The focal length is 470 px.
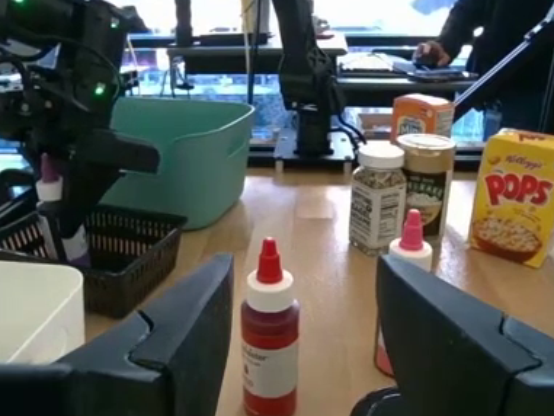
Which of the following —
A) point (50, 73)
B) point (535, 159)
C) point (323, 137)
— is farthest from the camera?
point (323, 137)

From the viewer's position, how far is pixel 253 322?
27.0 cm

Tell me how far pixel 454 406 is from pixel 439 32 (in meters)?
1.628

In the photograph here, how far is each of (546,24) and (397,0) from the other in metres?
2.761

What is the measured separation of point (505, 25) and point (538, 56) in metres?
0.709

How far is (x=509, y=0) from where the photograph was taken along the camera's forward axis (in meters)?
1.306

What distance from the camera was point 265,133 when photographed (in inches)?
34.02

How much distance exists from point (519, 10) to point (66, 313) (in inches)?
56.87

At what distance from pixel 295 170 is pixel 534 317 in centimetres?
42.0

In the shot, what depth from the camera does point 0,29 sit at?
1.104 feet

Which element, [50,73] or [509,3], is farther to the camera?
[509,3]

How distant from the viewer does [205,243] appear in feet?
1.697

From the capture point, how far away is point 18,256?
15.47 inches

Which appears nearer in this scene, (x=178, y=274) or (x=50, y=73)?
(x=50, y=73)

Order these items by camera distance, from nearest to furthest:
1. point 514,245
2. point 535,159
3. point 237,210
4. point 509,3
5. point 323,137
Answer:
point 535,159 → point 514,245 → point 237,210 → point 323,137 → point 509,3

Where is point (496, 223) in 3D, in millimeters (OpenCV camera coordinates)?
(222, 15, 485)

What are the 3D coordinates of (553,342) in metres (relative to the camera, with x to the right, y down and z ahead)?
(0.039, 0.019, 0.068)

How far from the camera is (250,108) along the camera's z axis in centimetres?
62.0

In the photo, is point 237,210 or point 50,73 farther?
point 237,210

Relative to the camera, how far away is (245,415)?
30.3 cm

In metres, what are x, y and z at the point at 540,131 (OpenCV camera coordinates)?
(0.411, -0.120, 0.745)

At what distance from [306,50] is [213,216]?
0.935 ft

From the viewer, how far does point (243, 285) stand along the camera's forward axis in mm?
439
